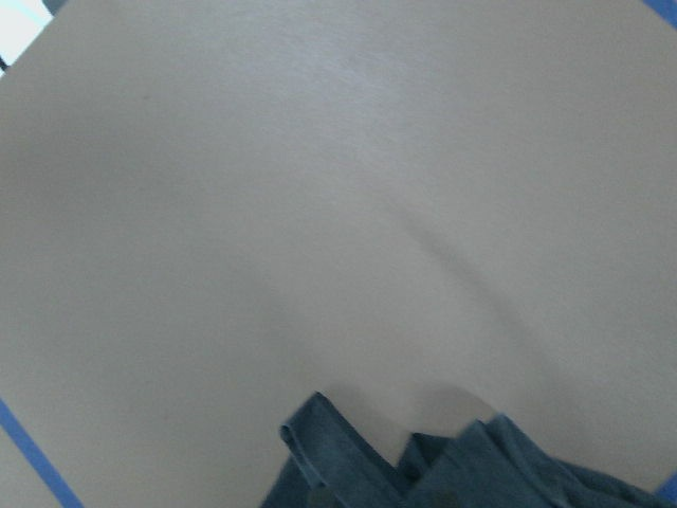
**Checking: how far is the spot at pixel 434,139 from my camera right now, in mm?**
approximately 251mm

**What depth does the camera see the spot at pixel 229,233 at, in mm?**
approximately 266mm

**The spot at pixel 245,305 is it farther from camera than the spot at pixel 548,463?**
yes

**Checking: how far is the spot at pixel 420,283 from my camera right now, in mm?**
approximately 247mm

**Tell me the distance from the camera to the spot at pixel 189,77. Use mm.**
approximately 275mm

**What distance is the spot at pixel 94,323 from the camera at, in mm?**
approximately 275mm

